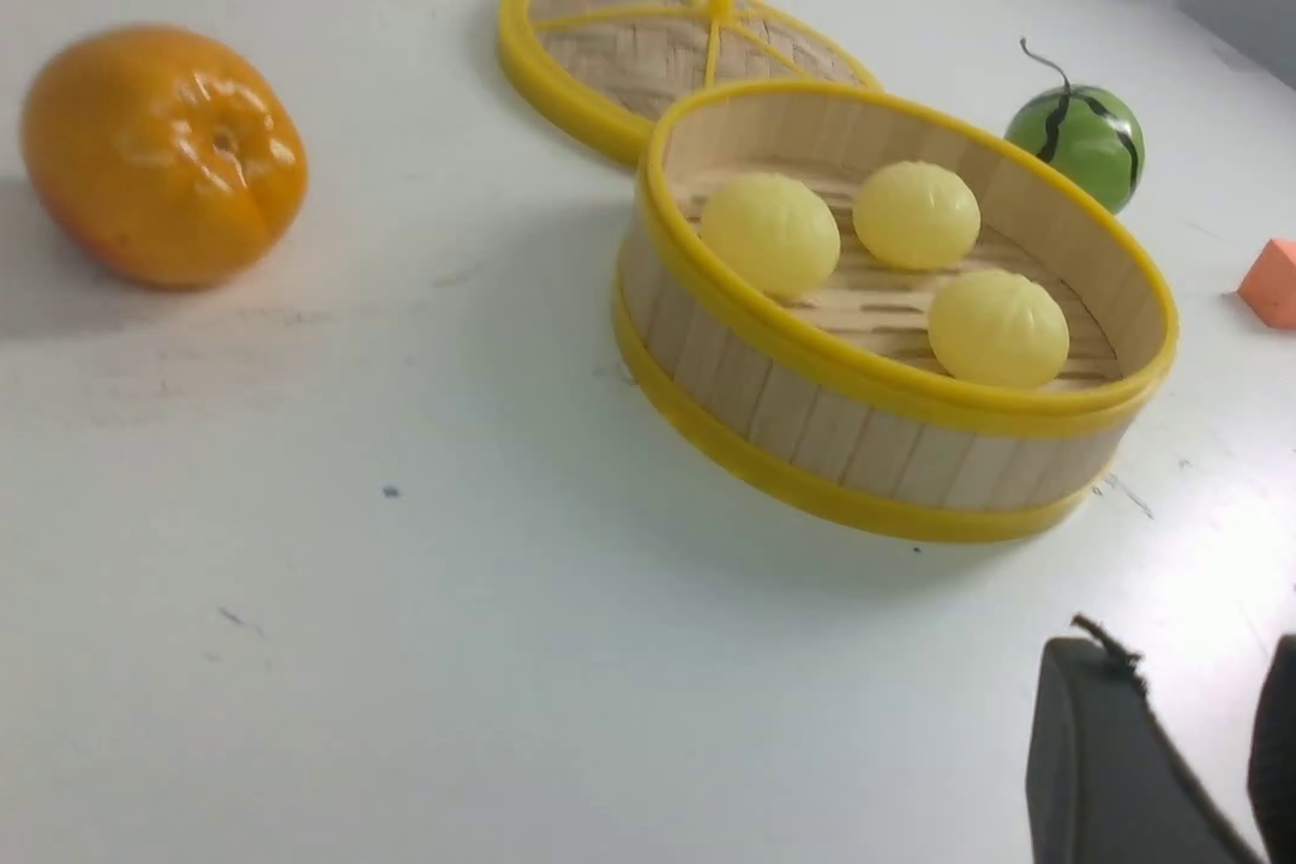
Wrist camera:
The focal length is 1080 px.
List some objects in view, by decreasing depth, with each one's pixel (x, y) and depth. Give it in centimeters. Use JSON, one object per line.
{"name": "bamboo steamer lid", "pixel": [603, 71], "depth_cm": 54.3}
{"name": "green watermelon toy", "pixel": [1089, 135], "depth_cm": 53.9}
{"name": "yellow bun", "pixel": [907, 215], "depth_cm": 43.7}
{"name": "yellow bun", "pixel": [777, 234], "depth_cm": 40.1}
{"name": "yellow bun", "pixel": [993, 328], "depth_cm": 39.9}
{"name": "yellow bamboo steamer basket", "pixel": [835, 403], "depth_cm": 35.6}
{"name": "orange persimmon", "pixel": [162, 151], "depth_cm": 33.1}

